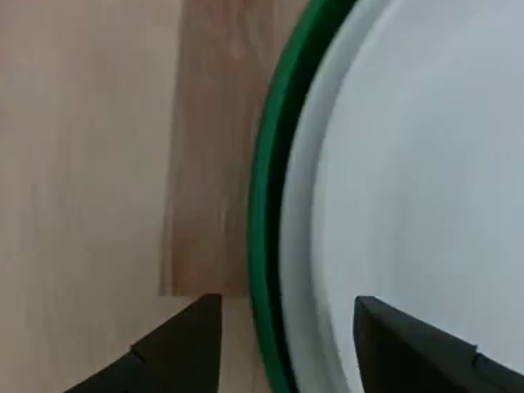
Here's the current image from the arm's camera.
Robot self-check: advance 80 millimeters in gripper direction; still short of the white plate at (502, 192)? (yes/no)
no

How far would my fingertips travel in a straight line to get to the green plate at (267, 162) (mm)? No need to be exact.
38 millimeters

What planar move lines the claw up with the white plate at (502, 192), no forward motion (mm)? No need to be exact.
right: 66 millimeters / up: 22 millimeters

